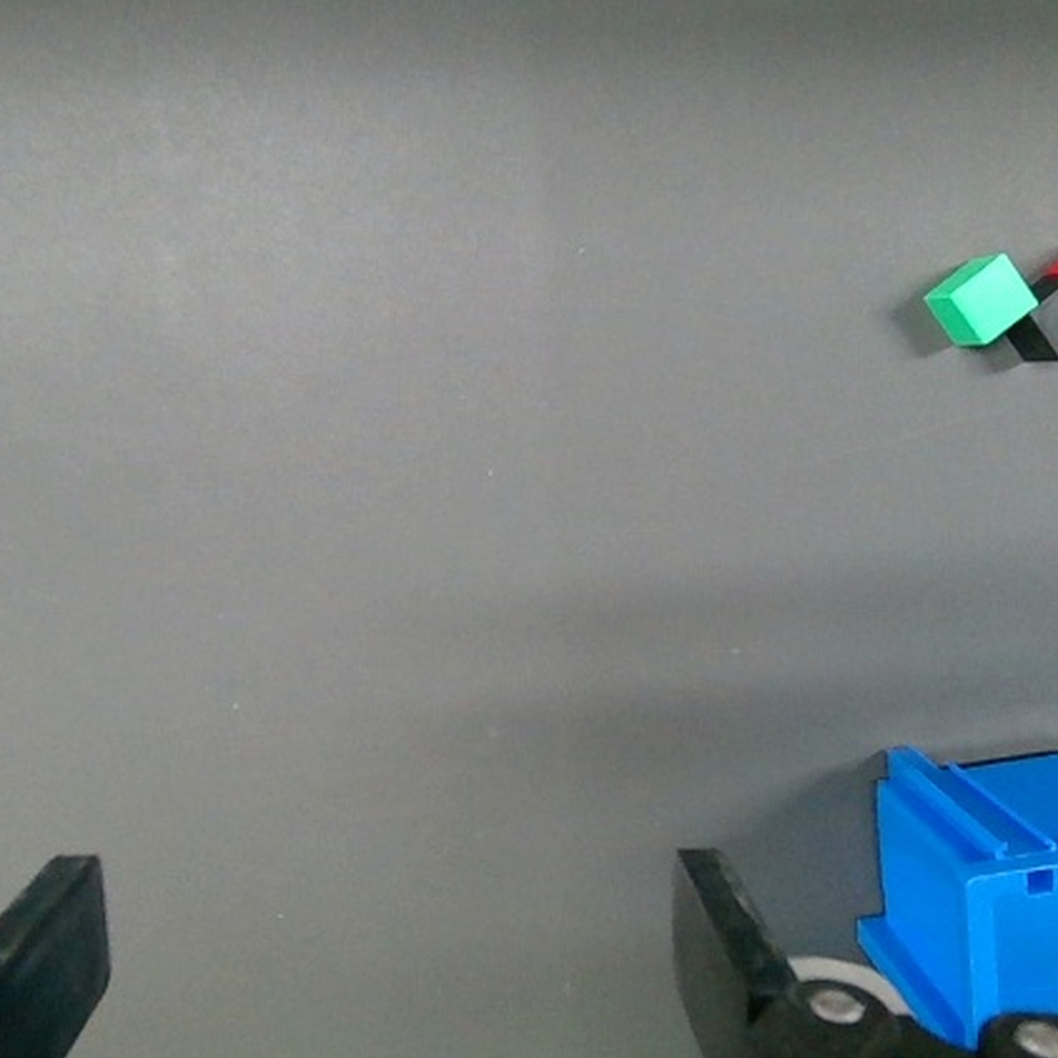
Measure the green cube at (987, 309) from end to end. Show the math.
Physical size ≈ 4.2 cm
Endpoints: (959, 270), (1004, 333)
Apparent size = √((1004 − 959)² + (333 − 270)²) = 77 px
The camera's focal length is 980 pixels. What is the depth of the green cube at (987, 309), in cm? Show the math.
Distance from the camera = focal length × physical size ÷ apparent size = 980 × 4.2 ÷ 77 = 53.5 cm
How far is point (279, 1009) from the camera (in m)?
0.639
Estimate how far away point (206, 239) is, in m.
0.547
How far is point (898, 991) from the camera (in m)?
0.586
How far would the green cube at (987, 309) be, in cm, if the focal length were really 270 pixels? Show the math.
Distance from the camera = focal length × physical size ÷ apparent size = 270 × 4.2 ÷ 77 = 14.7 cm
